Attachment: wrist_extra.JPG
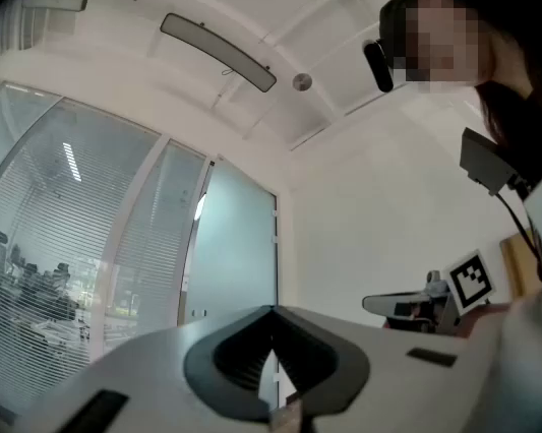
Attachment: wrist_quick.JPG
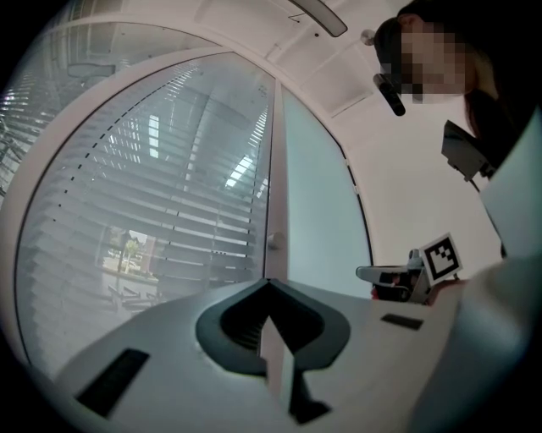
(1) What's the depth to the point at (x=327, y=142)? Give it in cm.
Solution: 95 cm.
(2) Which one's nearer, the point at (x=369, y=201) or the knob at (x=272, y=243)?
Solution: The knob at (x=272, y=243).
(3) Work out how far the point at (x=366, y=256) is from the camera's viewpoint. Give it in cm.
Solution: 73 cm.
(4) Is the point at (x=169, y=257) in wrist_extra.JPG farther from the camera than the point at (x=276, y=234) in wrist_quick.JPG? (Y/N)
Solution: Y.
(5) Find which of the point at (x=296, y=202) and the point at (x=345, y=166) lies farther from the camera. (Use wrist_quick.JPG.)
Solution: The point at (x=345, y=166).
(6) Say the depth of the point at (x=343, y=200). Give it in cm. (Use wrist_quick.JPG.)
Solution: 69 cm.
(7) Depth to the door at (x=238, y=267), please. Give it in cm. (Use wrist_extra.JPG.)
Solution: 127 cm.
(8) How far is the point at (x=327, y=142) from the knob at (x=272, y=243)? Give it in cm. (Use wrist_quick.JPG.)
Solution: 111 cm.
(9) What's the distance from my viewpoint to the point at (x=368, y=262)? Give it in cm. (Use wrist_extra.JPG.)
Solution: 124 cm.
